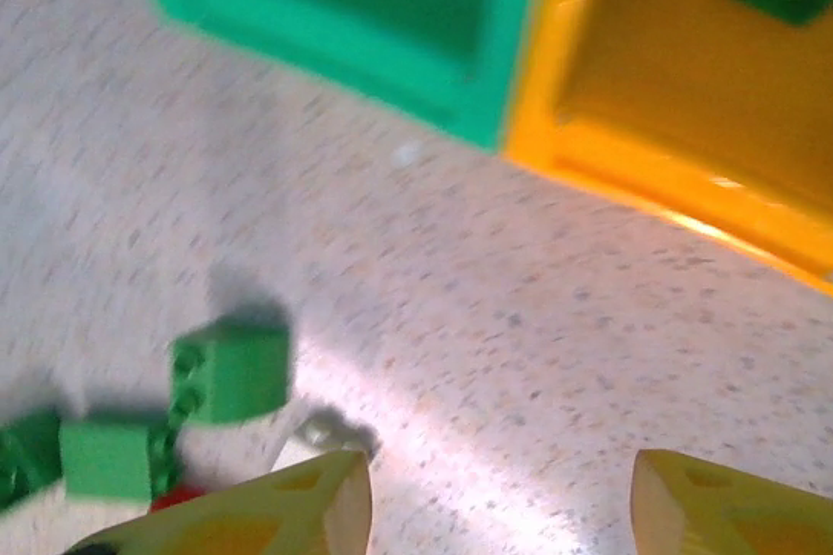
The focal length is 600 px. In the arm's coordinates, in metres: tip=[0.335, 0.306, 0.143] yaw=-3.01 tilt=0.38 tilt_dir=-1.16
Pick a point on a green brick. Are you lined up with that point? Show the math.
Green brick: at (231, 367)
Going straight down, the gripper lands at: (536, 318)
Error right in the image ≈ -0.108 m
Error up in the image ≈ -0.014 m
Image right, in the arm's axes = (cos(yaw), sin(yaw)) = (cos(-3.01), sin(-3.01)) = (-0.991, -0.131)
Image up, in the arm's axes = (-sin(yaw), cos(yaw)) = (0.131, -0.991)
Move = error right * image right + error up * image up = -0.108 * (-0.991, -0.131) + (-0.014) * (0.131, -0.991) = (0.105, 0.028) m
New position = tip + move = (0.335, 0.306) + (0.105, 0.028) = (0.440, 0.334) m
Distance to move = sqrt(0.105^2 + 0.028^2) = 0.109 m
Lined up (within 0.02 m)? 0.109 >= 0.02, so no
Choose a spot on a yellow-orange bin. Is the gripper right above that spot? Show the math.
Yellow-orange bin: at (813, 144)
Going straight down, the gripper lands at: (536, 318)
Error right in the image ≈ 0.092 m
Error up in the image ≈ 0.059 m
Image right, in the arm's axes = (cos(yaw), sin(yaw)) = (cos(-3.01), sin(-3.01)) = (-0.991, -0.131)
Image up, in the arm's axes = (-sin(yaw), cos(yaw)) = (0.131, -0.991)
Move = error right * image right + error up * image up = 0.092 * (-0.991, -0.131) + 0.059 * (0.131, -0.991) = (-0.083, -0.071) m
New position = tip + move = (0.335, 0.306) + (-0.083, -0.071) = (0.252, 0.235) m
Distance to move = sqrt((-0.083)^2 + (-0.071)^2) = 0.109 m
Lined up (within 0.02 m)? 0.109 >= 0.02, so no
